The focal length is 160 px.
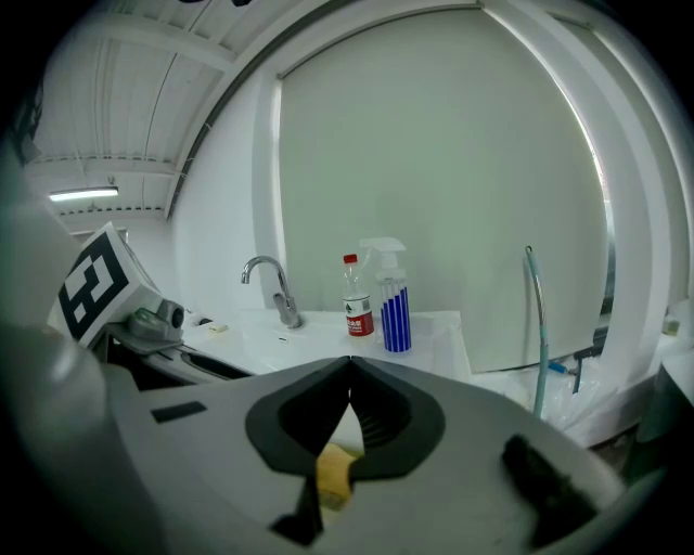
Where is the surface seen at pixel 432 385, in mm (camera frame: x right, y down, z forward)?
(41, 55, 68)

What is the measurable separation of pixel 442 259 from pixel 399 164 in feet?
1.261

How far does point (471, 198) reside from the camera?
44.4 cm

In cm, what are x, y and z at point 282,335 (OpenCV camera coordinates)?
(-21.9, 19.6, 50.1)

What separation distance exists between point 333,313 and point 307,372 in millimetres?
436

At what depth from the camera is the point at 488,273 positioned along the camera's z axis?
456mm

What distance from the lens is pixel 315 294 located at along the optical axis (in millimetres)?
772

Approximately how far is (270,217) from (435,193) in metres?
0.761

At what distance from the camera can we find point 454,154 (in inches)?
17.12

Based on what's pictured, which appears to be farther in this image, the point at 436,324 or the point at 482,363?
the point at 482,363

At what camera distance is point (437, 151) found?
459mm

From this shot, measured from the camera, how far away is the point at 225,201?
2.598 ft

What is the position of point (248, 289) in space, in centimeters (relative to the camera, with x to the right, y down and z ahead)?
(-50.9, 7.1, 75.7)

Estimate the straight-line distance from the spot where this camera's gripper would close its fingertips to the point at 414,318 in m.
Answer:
0.320

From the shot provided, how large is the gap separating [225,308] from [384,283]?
1.112m

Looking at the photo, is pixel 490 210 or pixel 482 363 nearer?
pixel 490 210

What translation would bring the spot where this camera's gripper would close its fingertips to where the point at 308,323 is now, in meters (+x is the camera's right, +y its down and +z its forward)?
(-0.130, 0.108, 0.427)

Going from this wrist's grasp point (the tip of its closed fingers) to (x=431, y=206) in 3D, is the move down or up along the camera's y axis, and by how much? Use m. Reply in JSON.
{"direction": "up", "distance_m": 0.294}

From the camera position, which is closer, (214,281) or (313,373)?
(313,373)

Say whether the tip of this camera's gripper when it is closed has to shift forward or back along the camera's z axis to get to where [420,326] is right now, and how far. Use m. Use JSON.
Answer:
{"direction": "forward", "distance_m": 0.254}

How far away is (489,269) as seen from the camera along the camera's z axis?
1.485 feet

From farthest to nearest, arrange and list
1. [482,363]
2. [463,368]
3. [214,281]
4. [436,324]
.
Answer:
[214,281]
[482,363]
[436,324]
[463,368]

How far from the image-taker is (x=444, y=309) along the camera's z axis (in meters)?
0.536

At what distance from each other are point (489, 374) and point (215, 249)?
63.16 inches

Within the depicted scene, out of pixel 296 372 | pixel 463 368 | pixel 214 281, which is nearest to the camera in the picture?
pixel 296 372

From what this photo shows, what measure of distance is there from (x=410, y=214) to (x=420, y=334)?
40.7 centimetres

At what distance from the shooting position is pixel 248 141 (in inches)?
26.36
